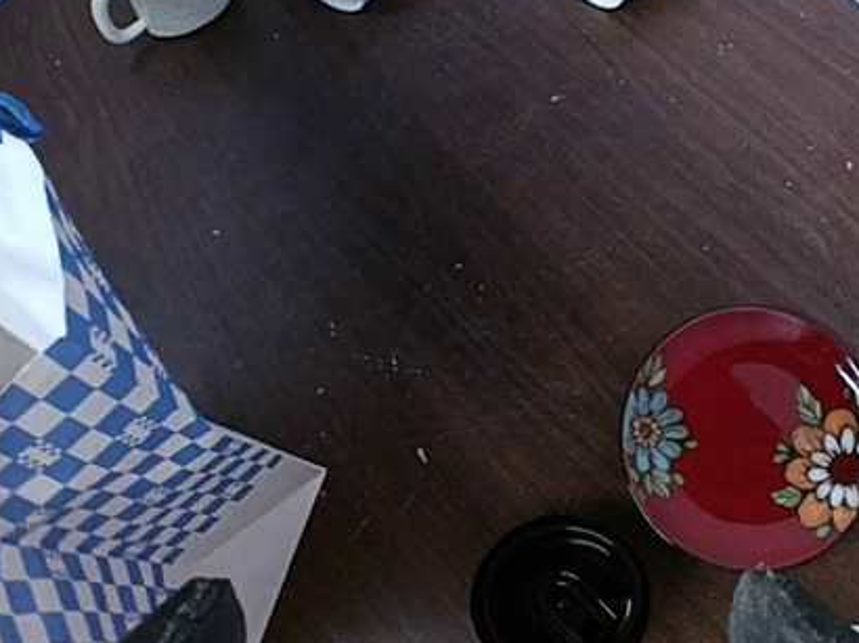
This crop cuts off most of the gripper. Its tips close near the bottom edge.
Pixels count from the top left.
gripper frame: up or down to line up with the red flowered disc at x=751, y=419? down
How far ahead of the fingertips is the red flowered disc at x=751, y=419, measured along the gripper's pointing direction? 25.1cm
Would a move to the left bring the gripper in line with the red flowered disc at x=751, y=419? no
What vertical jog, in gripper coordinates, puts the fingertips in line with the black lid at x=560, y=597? down 21.1cm
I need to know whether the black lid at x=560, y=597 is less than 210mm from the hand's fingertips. no
